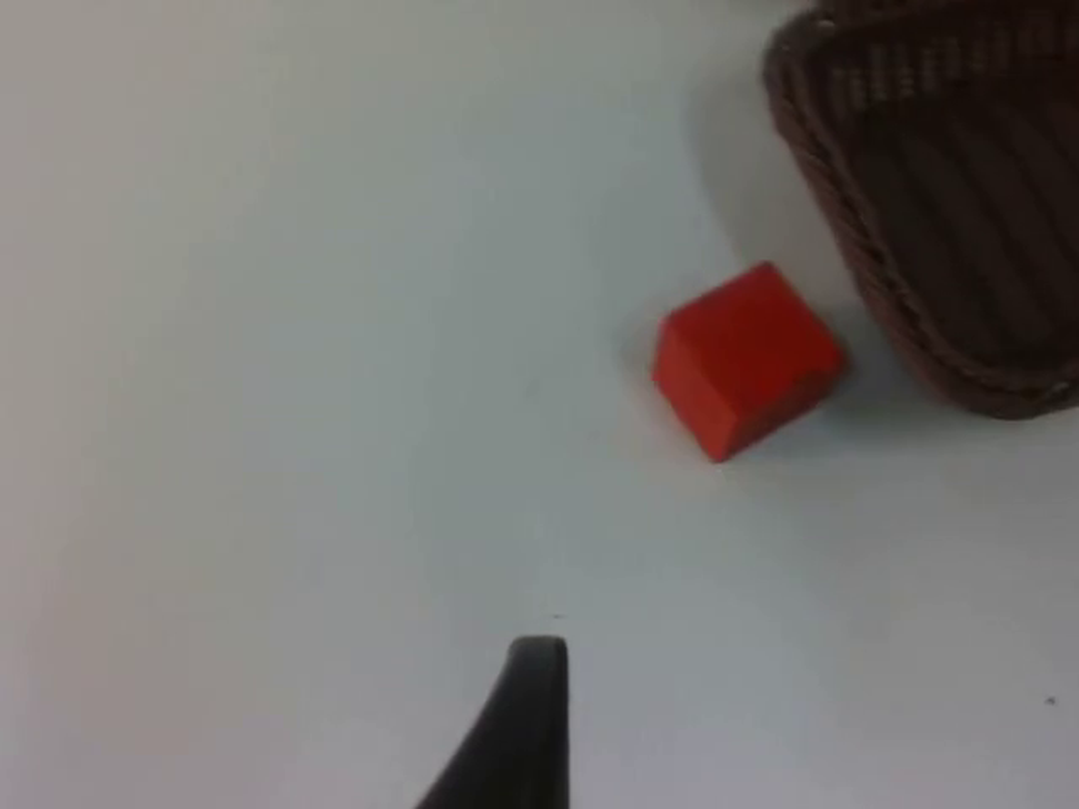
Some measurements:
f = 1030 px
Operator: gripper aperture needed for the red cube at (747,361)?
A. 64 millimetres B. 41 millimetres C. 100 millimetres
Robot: A
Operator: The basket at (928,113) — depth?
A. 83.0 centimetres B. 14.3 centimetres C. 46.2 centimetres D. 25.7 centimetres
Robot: C
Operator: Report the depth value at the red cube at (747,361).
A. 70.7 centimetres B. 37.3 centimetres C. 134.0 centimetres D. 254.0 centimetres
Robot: B
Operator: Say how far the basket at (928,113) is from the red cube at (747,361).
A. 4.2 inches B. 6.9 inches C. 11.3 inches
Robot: B
